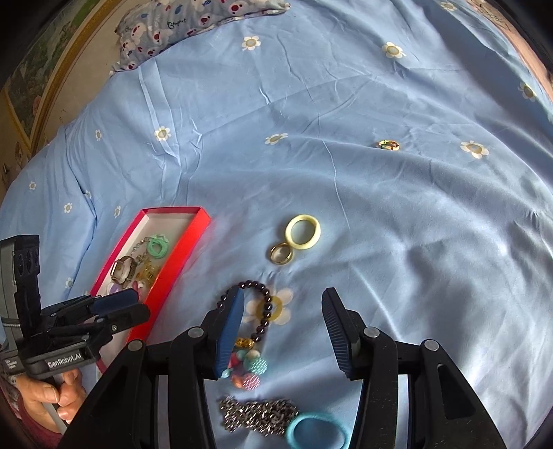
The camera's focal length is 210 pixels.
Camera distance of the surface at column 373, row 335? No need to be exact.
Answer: 0.07 m.
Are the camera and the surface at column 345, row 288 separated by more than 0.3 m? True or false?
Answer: False.
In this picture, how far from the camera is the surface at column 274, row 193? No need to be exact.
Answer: 0.26 m.
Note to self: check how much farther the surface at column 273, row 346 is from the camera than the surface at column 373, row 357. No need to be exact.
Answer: 0.09 m.
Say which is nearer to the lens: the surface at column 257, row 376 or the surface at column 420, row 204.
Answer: The surface at column 257, row 376.
